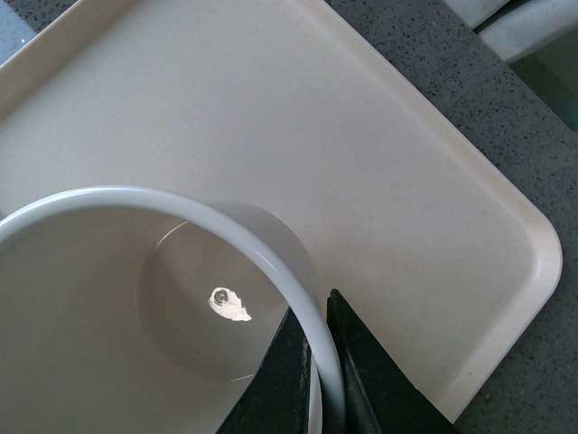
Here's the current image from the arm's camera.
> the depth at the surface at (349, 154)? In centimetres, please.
21.4 cm
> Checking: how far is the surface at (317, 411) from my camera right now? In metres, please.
0.071 m
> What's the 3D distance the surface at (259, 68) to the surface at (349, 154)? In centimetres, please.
7.4 cm
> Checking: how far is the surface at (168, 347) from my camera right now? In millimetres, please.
159 mm
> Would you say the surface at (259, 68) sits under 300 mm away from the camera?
yep
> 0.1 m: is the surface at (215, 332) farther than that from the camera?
yep
